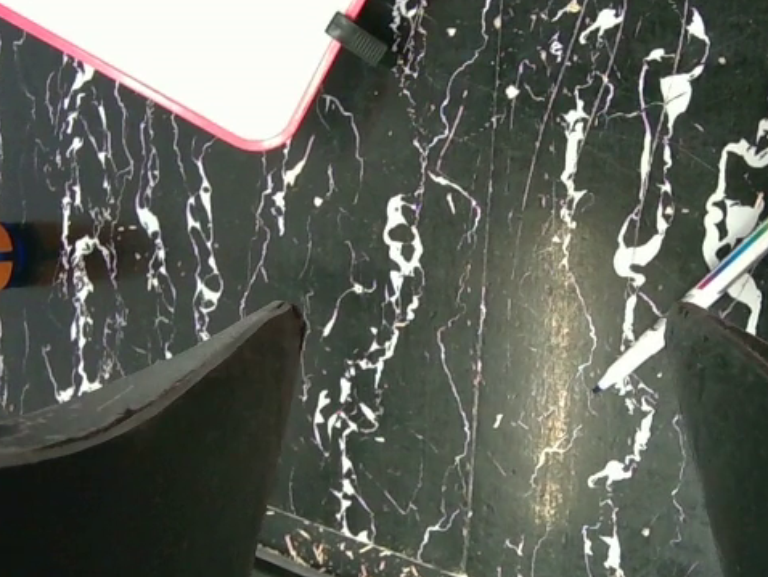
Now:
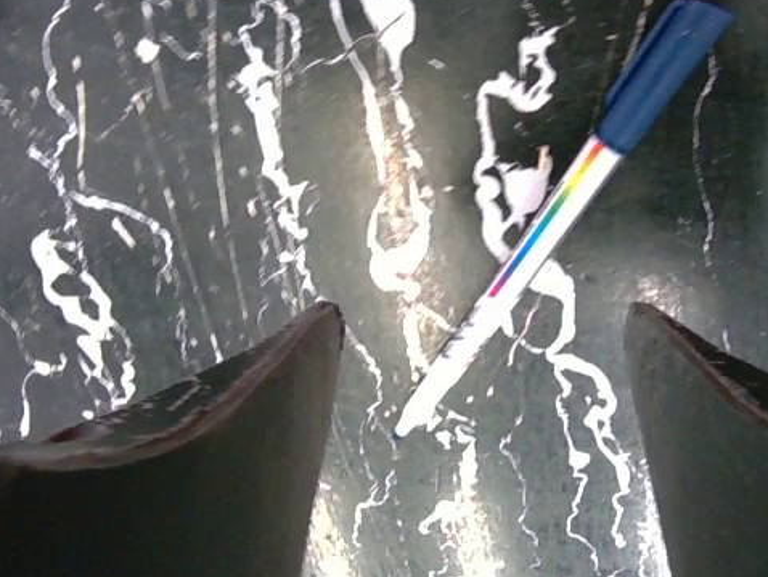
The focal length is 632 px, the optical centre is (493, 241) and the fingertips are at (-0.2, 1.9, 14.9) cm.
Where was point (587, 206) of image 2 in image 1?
out of view
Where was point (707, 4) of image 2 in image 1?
out of view
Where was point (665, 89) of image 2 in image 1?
out of view
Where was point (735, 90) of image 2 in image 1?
out of view
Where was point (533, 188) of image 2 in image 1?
[746, 220]
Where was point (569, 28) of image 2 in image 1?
out of view
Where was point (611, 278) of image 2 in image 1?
out of view
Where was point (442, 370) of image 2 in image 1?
[644, 346]
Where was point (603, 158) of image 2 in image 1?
out of view
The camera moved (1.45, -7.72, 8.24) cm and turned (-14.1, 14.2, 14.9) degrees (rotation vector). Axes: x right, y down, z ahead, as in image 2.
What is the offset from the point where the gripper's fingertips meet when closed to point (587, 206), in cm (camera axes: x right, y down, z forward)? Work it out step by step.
Same point in image 1: out of view, so can't triangulate
Depth by eye: about 18.0 cm
Right of the camera = (x - centre x) * depth / focal length = (587 - 493) * 18.0 / 632 = 2.7 cm
Down from the camera = (y - centre y) * depth / focal length = (206 - 241) * 18.0 / 632 = -1.0 cm
From the fingertips = (right, down, depth) - fingertips = (2.7, -1.0, 18.0) - (-0.2, 1.9, 14.9) = (2.9, -2.9, 3.1) cm
Is that point where the fingertips would close? no
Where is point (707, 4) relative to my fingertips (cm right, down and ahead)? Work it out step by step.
Same point in image 1: out of view, so can't triangulate
Depth by eye: about 15.4 cm
Right of the camera = (x - centre x) * depth / focal length = (707 - 493) * 15.4 / 632 = 5.2 cm
Down from the camera = (y - centre y) * depth / focal length = (4 - 241) * 15.4 / 632 = -5.8 cm
From the fingertips = (right, down, depth) - fingertips = (5.2, -5.8, 15.4) - (-0.2, 1.9, 14.9) = (5.4, -7.7, 0.5) cm
Is that point where the fingertips would close? no
